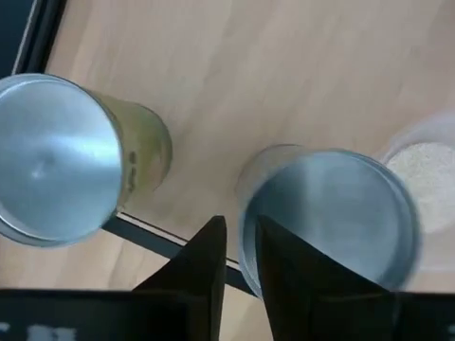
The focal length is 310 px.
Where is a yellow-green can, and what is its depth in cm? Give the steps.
Pixel: (46, 156)
Edge pixels: (30, 244), (83, 88)
Span in the image = sqrt((83 - 30)**2 + (244 - 88)**2) = 165 px
Physical span ~ 7.0 cm
Depth = focal length * physical span / span in the image = 310 * 7.0 / 165 = 13.2 cm
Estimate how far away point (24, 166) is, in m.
0.127
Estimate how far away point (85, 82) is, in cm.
21.4
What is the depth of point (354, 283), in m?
0.061
